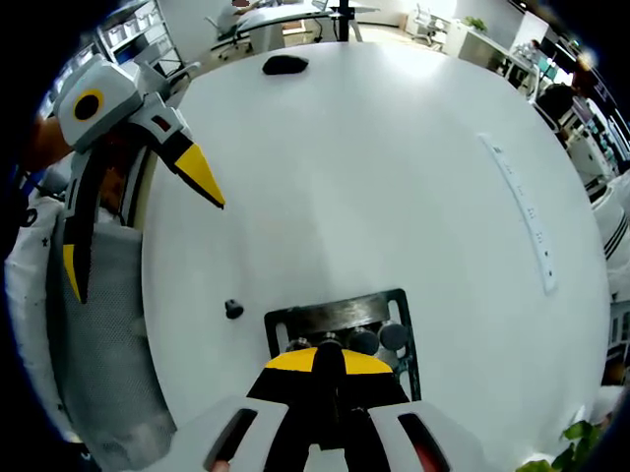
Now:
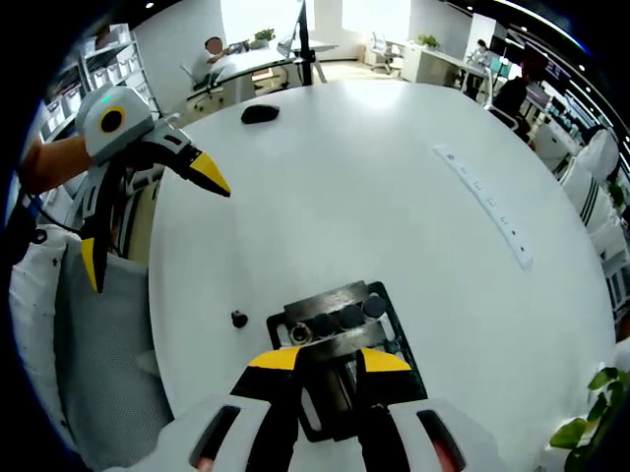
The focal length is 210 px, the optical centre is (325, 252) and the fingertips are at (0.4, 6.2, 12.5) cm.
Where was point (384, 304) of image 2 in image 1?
[404, 333]
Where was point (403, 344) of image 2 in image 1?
[412, 364]
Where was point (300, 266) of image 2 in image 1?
[311, 262]
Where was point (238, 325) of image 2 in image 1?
[232, 316]
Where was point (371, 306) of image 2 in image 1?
[390, 337]
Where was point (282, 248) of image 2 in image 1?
[292, 232]
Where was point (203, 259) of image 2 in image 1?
[199, 235]
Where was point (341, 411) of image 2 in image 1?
[336, 423]
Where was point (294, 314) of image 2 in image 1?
[300, 322]
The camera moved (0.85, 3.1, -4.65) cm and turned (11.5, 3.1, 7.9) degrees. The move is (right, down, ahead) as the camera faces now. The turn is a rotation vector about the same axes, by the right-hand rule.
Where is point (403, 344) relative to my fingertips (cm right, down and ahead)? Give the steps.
In image 1: (412, 364)
Lens distortion: too large to triangulate
Depth ≈ 19.9 cm
Right of the camera ≈ 8.3 cm
Down from the camera ≈ 9.9 cm
From the fingertips = (right, down, depth) - fingertips = (8.3, 9.9, 19.9) - (0.4, 6.2, 12.5) = (7.9, 3.7, 7.4) cm
Is that point where the fingertips would close? no
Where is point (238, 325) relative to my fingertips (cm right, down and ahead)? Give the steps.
In image 1: (232, 316)
Lens distortion: small
Without the rotation = (232, 316) rotated by (-11.5, -3.1, -7.9) degrees = (222, 383)
Disparity in y = 383 - 325 = 58 px
Pixels from centre = 383 - 252 = 131 px
Depth = (focal length · move down - pixels from centre · move ahead) / disparity = (210 · 3.1 - 131 · (-4.65)) / 58 = (651 - (-609.15)) / 58 = 1260.15 / 58 = 21.7 cm
Right of the camera ≈ -10.0 cm
Down from the camera ≈ 8.5 cm
From the fingertips = (right, down, depth) - fingertips = (-10.0, 8.5, 21.7) - (0.4, 6.2, 12.5) = (-10.4, 2.3, 9.2) cm
Is that point where the fingertips would close? no
